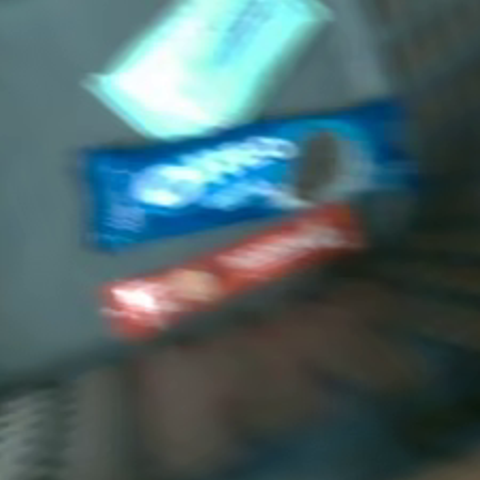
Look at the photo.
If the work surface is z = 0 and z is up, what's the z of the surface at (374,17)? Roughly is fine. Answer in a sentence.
It's 16 millimeters up.
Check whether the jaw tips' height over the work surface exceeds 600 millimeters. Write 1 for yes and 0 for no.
0
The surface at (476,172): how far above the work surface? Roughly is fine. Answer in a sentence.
Its height is 81 millimeters.
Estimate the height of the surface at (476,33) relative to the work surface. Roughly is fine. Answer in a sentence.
Its height is 104 millimeters.
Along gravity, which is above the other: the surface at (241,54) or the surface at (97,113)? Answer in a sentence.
The surface at (241,54) is higher.
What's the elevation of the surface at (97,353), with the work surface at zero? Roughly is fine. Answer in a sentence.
Its height is 16 millimeters.
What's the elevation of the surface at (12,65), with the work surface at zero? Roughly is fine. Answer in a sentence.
Its height is 0 millimeters.
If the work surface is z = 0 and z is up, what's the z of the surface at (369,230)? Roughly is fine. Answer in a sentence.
It's 19 millimeters up.
